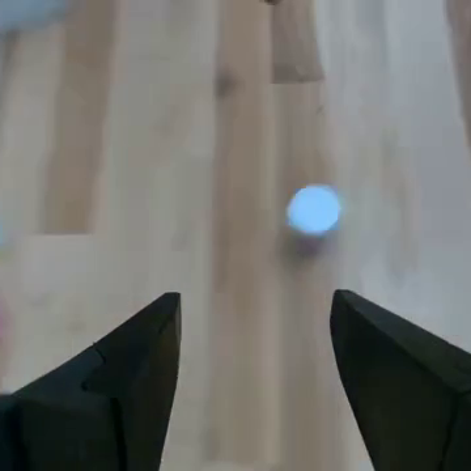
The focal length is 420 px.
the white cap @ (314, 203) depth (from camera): 22.3 cm
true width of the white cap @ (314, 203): 2.8 cm
